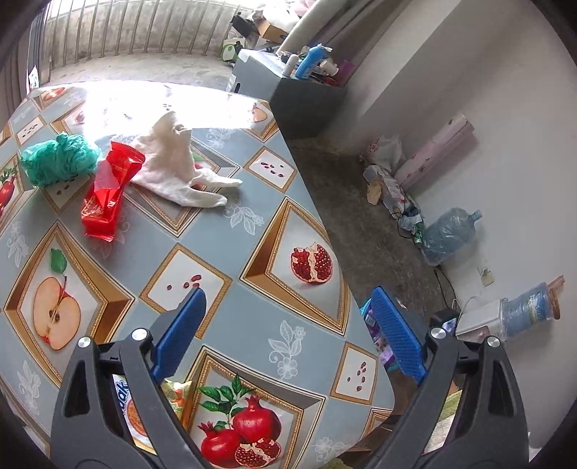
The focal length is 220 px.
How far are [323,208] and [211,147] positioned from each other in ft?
2.671

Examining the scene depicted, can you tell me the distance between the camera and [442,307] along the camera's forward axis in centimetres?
113.5

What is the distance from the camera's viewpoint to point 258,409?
15.2 centimetres

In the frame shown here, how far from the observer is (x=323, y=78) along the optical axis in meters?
0.962

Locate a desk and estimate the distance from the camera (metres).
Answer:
[252, 231], 0.249 metres

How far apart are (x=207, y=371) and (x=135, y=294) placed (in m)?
0.094

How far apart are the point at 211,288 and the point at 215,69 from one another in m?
1.906

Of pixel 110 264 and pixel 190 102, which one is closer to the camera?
pixel 110 264

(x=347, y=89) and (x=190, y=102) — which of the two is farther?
(x=347, y=89)

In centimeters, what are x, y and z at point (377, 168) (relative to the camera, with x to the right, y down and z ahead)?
(57.0, -40.0, 133.2)

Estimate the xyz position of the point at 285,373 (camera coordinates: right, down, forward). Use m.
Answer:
(-0.005, 0.139, 0.182)

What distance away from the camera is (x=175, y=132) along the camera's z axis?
0.217 meters

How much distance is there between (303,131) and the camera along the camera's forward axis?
1.218 meters

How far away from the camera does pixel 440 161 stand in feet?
4.192

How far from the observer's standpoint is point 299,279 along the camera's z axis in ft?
0.801

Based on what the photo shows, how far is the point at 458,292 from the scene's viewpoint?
4.153ft

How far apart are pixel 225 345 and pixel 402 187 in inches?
62.43

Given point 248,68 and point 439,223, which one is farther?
point 439,223

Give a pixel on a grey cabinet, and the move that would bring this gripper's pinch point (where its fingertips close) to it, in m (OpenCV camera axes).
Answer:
(289,90), offset (-0.004, -0.649, 0.711)
